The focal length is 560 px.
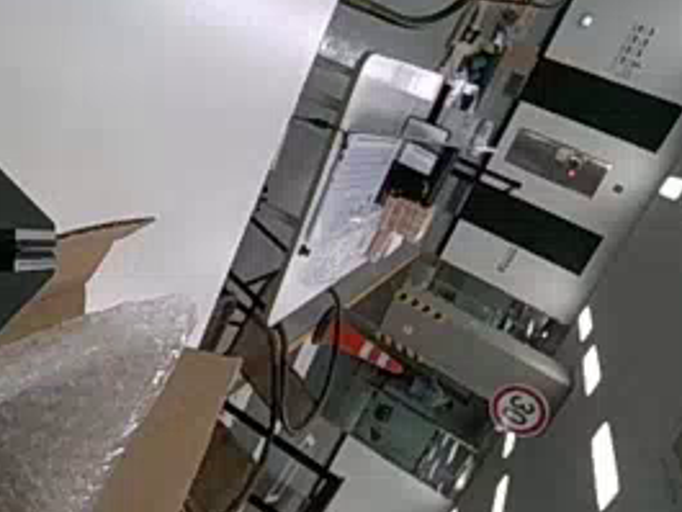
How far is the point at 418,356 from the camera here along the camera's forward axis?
8381 millimetres

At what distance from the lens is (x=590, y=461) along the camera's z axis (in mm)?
5533

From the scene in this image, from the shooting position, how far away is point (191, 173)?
0.445 meters

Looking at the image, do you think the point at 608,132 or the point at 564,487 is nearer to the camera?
the point at 564,487

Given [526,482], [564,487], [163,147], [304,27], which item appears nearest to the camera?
[163,147]

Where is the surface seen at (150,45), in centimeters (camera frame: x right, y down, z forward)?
(-11.9, -13.2, 33.5)

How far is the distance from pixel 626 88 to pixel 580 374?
4647mm

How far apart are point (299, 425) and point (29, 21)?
196.4 cm

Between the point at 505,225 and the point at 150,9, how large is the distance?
34.133 ft

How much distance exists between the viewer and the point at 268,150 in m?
0.546

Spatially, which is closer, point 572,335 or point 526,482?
point 526,482

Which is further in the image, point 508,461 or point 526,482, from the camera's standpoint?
point 508,461

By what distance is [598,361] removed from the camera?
7.128m

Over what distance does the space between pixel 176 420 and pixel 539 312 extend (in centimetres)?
1069.9

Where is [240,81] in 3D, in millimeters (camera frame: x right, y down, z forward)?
(-82, -142, 442)

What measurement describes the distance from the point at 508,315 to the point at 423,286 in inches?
64.24

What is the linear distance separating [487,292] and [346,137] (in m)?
9.938

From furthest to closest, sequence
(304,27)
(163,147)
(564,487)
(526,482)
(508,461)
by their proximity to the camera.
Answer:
(508,461)
(526,482)
(564,487)
(304,27)
(163,147)

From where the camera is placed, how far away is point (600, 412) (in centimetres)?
604.7

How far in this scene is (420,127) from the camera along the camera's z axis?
4.467 ft

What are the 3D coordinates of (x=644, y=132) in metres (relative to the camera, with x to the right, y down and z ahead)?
(4.704, -1.943, 9.217)

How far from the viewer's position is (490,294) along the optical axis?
34.646 feet

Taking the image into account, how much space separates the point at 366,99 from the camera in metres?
1.066
